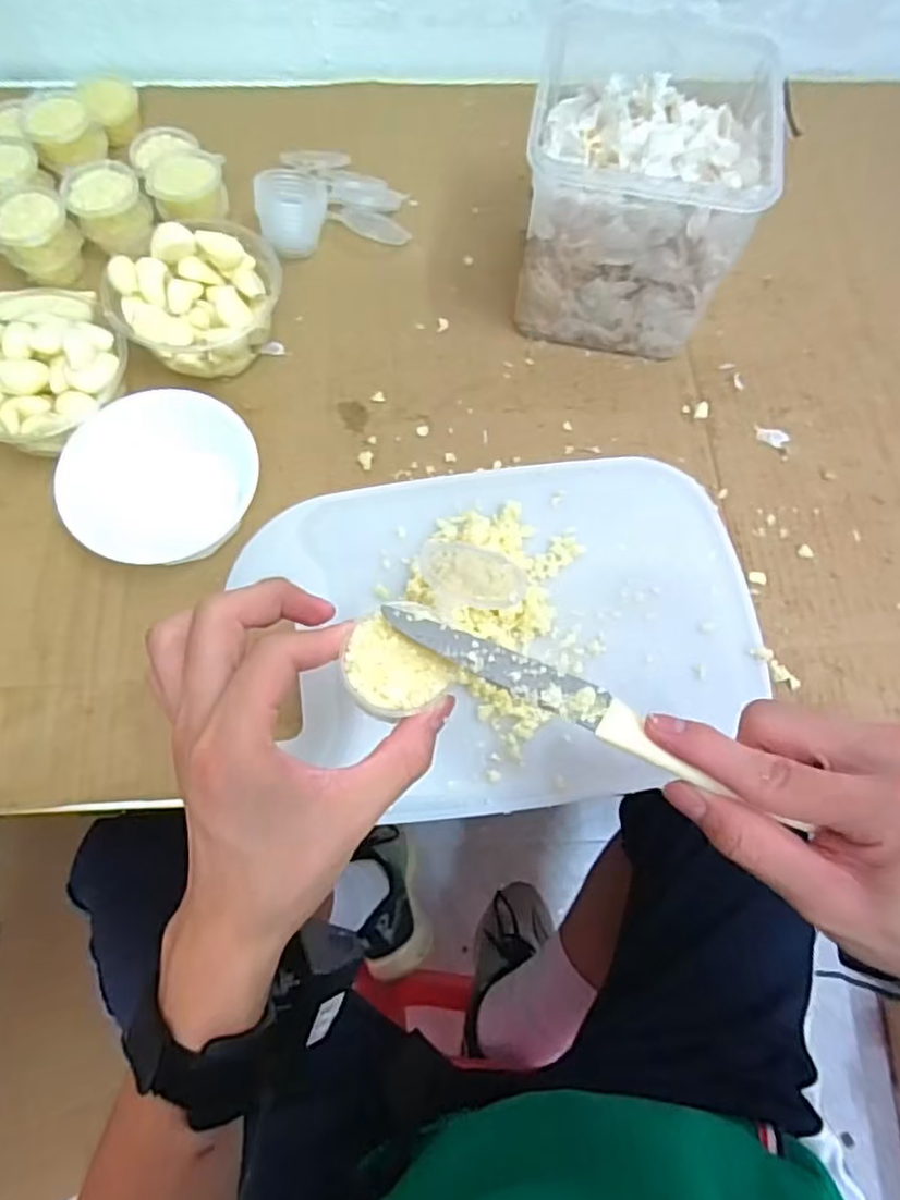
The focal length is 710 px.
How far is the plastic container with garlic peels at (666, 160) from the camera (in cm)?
45.8
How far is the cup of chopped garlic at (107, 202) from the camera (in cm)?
50.0
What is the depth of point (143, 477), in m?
0.406
